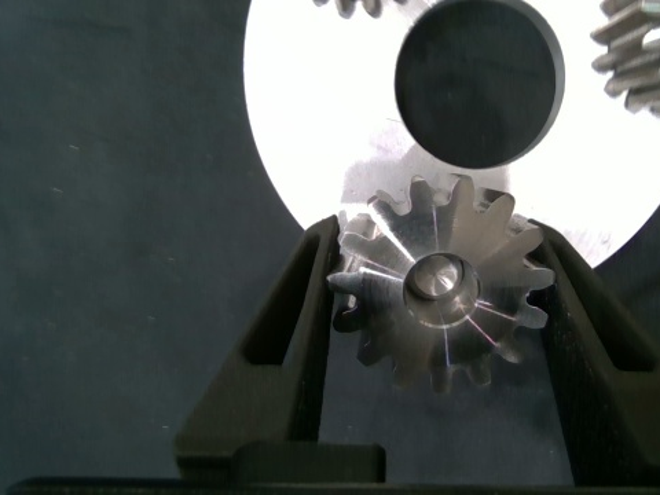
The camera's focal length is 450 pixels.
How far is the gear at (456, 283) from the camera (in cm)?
9.8
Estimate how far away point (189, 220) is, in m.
0.144
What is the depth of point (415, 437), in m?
0.164
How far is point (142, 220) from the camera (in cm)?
14.3
